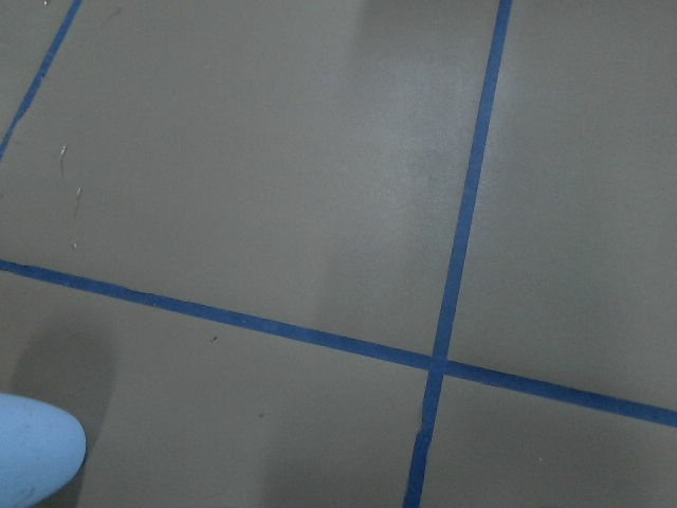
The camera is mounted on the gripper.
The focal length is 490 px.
* **farther target (the point at x=367, y=293, the point at x=113, y=146):** The point at x=113, y=146.
* **the point at x=498, y=25 camera range:** 409mm.
* **the point at x=475, y=255 depth value:** 351mm.
* **the point at x=643, y=170 z distance from camera:** 356mm.
* **camera-to-point at x=289, y=103 distance:** 408mm.
* **the point at x=328, y=356 depth (from camera):** 341mm.
* **point-to-point distance the point at x=367, y=293–the point at x=113, y=146:** 251mm.
